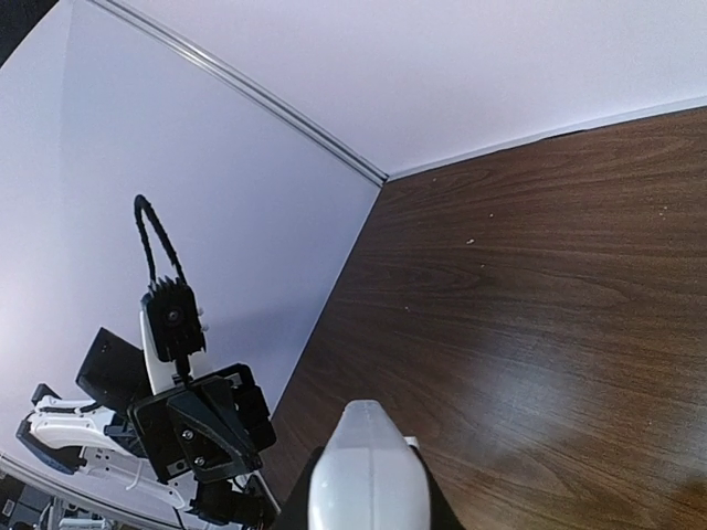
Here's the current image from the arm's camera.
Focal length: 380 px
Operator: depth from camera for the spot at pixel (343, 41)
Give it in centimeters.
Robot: It's roughly 55 cm from the lens.
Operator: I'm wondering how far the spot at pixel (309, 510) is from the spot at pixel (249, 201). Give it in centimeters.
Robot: Around 78 cm.
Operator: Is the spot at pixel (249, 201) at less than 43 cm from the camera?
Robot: no
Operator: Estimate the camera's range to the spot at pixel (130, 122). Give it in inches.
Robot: The spot at pixel (130, 122) sits about 26 in away.
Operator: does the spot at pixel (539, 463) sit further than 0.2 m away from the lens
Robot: yes
